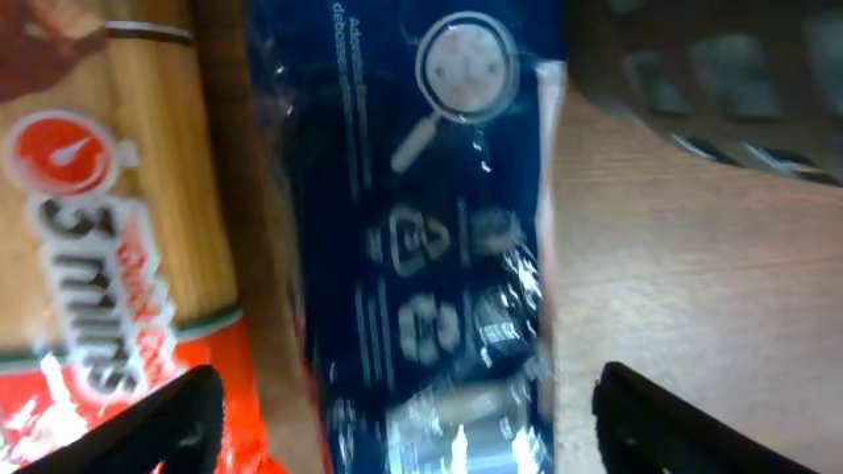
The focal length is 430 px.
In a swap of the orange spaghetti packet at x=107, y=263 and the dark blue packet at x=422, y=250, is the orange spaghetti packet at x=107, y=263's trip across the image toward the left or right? right
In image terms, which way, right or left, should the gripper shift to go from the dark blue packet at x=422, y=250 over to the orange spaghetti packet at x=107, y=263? left
